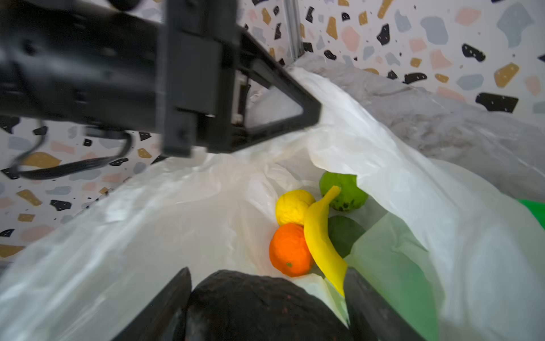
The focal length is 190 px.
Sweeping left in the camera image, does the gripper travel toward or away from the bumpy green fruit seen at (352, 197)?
away from
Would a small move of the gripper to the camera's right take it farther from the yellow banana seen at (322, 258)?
no
